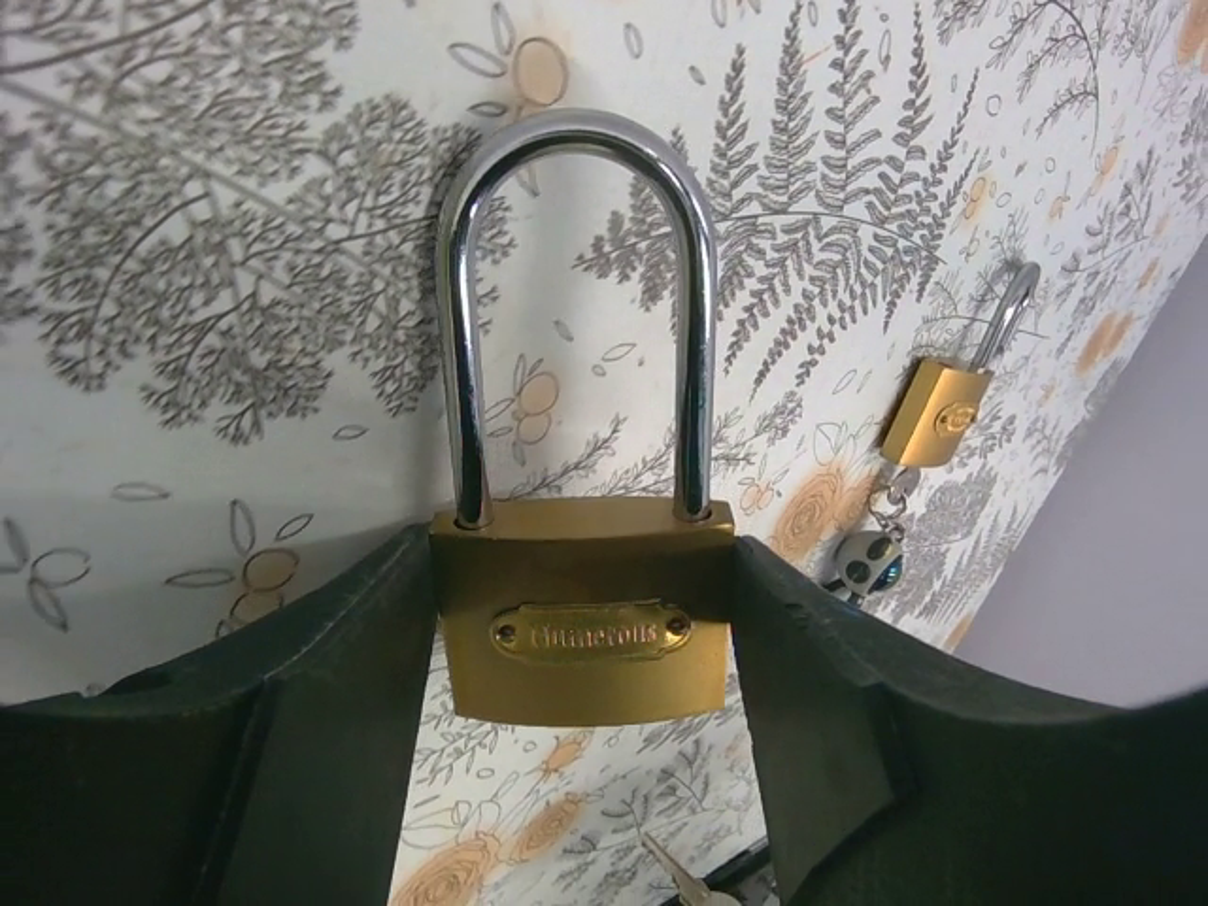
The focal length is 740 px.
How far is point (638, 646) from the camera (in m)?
0.14
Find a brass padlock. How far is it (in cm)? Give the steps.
Location: (580, 603)
Edge pixels: (582, 112), (582, 725)
Size in the image = 725 - 112 = 613 px
True size ≈ 11.3 cm
Distance = focal length × true size / size in the image = 740 × 11.3 / 613 = 13.6 cm
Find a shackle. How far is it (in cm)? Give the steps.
Location: (1016, 293)
Edge pixels: (980, 369), (1033, 263)
Size in the image = √((1033 - 980)² + (369 - 263)²) = 119 px
True size ≈ 4.5 cm
Distance = focal length × true size / size in the image = 740 × 4.5 / 119 = 28.0 cm
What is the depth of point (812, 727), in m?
0.09
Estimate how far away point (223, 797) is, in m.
0.07
